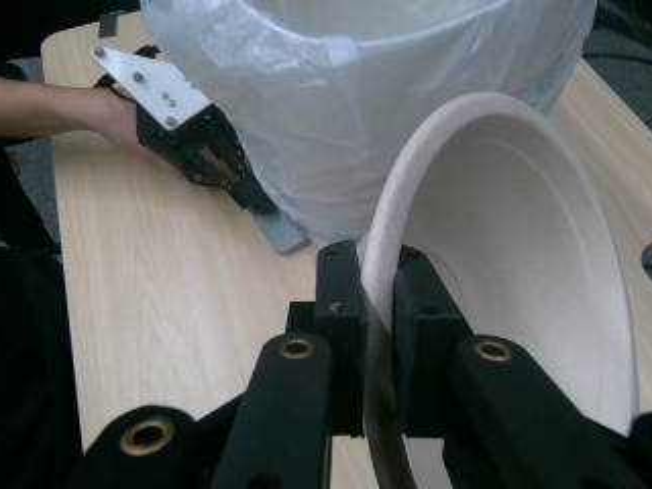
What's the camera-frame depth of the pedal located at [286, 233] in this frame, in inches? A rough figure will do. 16 inches
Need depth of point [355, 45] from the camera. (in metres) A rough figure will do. 0.18 metres
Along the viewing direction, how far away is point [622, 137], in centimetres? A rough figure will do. 46 centimetres
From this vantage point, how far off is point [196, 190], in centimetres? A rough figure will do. 45 centimetres
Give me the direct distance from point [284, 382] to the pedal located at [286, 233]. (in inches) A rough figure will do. 14 inches
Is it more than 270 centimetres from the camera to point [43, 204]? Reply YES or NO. NO
